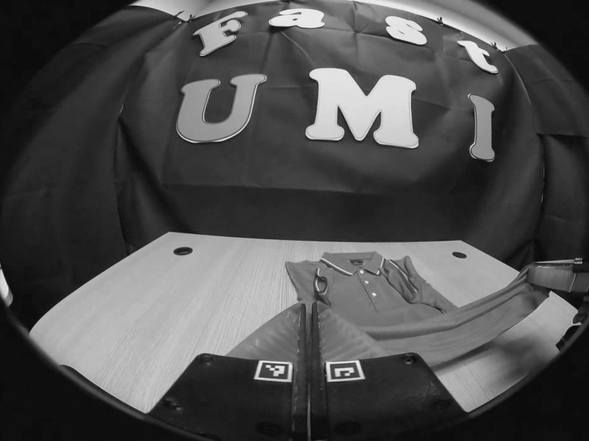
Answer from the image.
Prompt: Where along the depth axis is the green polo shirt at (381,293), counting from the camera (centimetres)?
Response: 31.1 centimetres

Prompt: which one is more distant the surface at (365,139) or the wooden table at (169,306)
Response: The surface at (365,139)

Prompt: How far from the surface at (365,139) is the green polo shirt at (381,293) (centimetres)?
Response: 47.2 centimetres

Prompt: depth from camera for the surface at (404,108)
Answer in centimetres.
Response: 46.3 centimetres

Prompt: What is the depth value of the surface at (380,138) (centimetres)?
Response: 49.8 centimetres

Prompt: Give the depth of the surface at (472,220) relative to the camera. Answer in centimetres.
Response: 50.9 centimetres

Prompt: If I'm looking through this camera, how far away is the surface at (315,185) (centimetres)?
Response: 54.1 centimetres

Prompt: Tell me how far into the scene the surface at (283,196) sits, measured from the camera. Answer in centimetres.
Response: 54.9 centimetres

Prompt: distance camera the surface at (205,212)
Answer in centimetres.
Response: 55.8 centimetres

